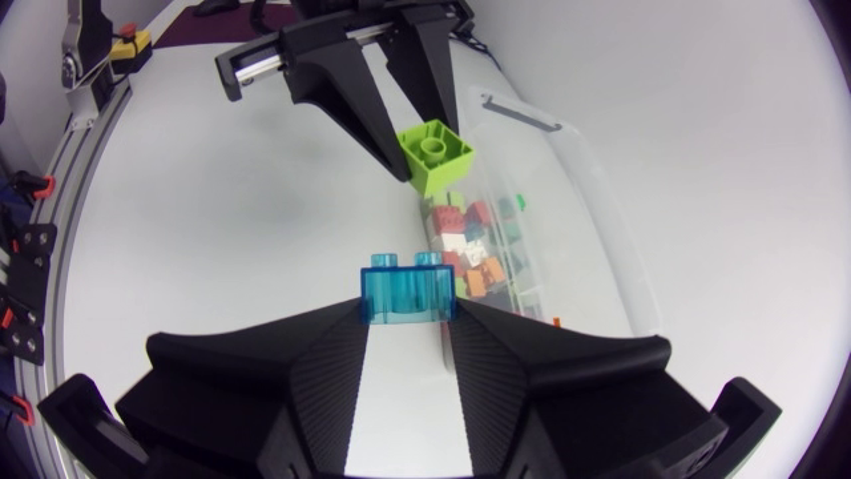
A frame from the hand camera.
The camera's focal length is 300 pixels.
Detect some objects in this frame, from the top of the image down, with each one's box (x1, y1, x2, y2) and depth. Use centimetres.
- clear plastic bin: [420, 88, 661, 337], 40.4 cm
- red toy brick: [465, 201, 492, 226], 26.4 cm
- red toy brick: [432, 206, 465, 234], 32.8 cm
- white toy brick: [431, 233, 468, 255], 32.5 cm
- white toy brick: [459, 240, 488, 269], 26.7 cm
- orange toy brick: [477, 257, 505, 287], 23.7 cm
- orange toy brick: [465, 270, 487, 298], 26.7 cm

